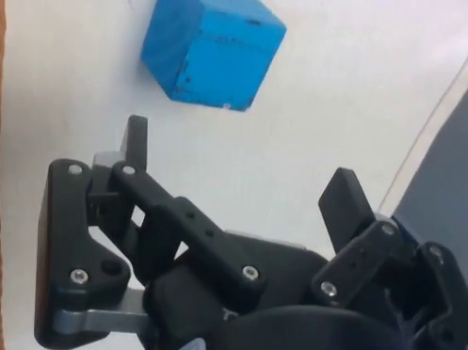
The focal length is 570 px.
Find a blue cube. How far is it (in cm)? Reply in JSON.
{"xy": [209, 51], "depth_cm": 27.8}
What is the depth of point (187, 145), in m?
0.380
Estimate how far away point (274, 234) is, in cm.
47.4
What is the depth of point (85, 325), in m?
0.144
